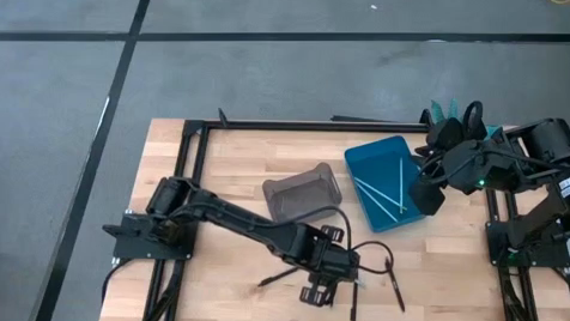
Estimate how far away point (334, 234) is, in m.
0.879
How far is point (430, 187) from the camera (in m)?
0.591
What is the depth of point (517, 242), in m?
0.892
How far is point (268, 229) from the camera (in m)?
0.695
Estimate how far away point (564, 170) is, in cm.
47.8
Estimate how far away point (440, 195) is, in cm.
60.9
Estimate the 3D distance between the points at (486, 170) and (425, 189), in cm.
12.8
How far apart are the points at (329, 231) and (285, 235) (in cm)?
20.2
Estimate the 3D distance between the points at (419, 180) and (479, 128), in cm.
14.1
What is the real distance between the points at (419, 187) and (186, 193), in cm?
42.7
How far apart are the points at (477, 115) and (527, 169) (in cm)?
16.9
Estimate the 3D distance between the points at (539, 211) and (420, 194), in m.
0.370
